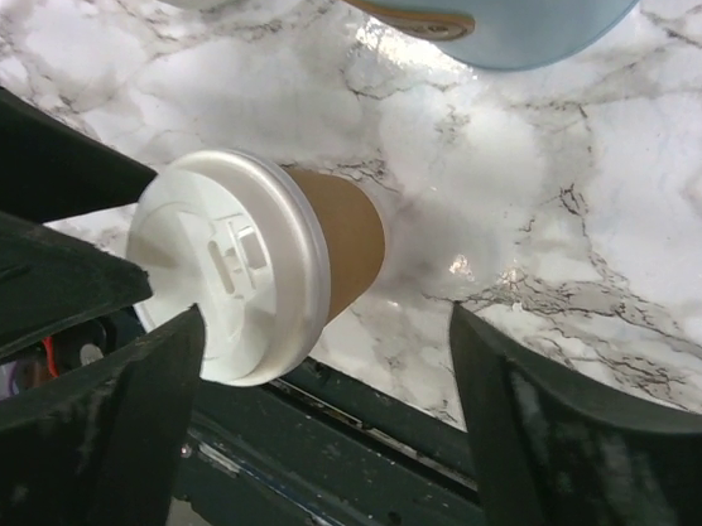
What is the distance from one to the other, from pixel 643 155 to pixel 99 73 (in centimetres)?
32.8

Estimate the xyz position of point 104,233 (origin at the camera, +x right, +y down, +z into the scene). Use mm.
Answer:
(-180, -21, 357)

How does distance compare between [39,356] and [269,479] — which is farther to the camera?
[39,356]

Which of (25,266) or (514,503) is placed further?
(25,266)

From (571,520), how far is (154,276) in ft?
0.53

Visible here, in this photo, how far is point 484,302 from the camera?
232mm

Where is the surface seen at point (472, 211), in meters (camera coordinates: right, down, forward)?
(0.056, -0.024, 0.227)

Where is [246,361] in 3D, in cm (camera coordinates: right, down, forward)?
(-3.6, 3.4, 17.0)

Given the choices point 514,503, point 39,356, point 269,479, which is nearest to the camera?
point 514,503

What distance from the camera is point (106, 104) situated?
1.085 ft

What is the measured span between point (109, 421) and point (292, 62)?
0.705ft

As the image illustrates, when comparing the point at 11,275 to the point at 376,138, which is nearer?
the point at 11,275

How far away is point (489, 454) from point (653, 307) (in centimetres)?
12.9

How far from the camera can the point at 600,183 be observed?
0.657 ft

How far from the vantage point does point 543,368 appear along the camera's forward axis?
0.10 metres

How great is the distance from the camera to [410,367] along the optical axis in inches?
10.13

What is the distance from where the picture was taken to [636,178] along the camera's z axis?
194 mm

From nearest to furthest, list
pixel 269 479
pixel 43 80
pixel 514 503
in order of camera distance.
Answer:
pixel 514 503 → pixel 269 479 → pixel 43 80

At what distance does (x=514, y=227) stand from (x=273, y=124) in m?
0.14

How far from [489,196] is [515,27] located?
8.7 centimetres

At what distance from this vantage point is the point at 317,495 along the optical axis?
30.5 cm

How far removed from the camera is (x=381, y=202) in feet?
0.81

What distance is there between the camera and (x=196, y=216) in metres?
0.17
